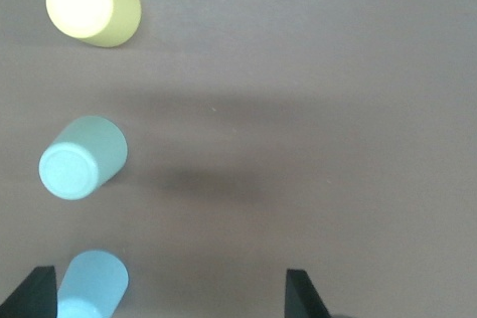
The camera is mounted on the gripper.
Question: Would a sideways shift to the camera's left take the gripper away from or toward the light blue cup near <88, 154>?
Answer: toward

Question: For the yellow cup near <94, 8> to be deleted by the crop, which half of the frame should be trimmed off, right or left?
Answer: left

